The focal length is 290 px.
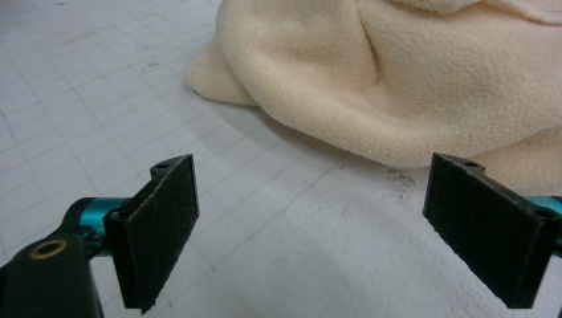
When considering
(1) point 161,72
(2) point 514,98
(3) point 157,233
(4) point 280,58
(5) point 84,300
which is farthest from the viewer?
(1) point 161,72

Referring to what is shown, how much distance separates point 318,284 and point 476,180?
0.087 meters

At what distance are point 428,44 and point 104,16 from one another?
1.078ft

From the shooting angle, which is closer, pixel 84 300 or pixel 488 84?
pixel 84 300

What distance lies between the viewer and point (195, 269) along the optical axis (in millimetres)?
141

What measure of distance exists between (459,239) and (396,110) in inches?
4.05

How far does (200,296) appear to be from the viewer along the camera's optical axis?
13.3 cm

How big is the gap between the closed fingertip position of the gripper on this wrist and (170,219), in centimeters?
5.1

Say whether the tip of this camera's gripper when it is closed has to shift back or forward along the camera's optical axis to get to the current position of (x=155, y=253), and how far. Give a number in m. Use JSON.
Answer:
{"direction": "back", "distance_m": 0.039}

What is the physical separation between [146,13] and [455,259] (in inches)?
14.18

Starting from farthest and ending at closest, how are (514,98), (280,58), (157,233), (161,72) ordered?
1. (161,72)
2. (280,58)
3. (514,98)
4. (157,233)

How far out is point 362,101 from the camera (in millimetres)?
181

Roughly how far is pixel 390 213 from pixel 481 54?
9.4 centimetres

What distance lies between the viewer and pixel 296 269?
0.142 m

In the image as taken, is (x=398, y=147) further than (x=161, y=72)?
No

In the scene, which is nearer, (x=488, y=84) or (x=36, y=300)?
(x=36, y=300)

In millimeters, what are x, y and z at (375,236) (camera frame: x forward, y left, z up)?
(153, -51, -41)

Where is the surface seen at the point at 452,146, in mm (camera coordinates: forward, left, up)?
(150, -91, 7)

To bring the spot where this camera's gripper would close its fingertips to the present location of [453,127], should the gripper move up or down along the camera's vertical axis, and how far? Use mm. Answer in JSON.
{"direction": "up", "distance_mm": 25}

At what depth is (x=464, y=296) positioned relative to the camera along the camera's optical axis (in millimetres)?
133

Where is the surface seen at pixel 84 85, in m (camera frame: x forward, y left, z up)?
(0.231, 0.158, 0.060)

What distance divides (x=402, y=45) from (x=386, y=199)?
8.8 centimetres

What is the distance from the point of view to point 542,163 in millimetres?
158

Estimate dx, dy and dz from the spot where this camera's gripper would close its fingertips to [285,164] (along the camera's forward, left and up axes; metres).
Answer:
(0.072, 0.005, 0.005)

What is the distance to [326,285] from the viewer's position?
13.7 centimetres

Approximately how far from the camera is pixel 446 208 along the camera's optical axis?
0.295 feet

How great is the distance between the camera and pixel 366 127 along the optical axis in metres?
0.162
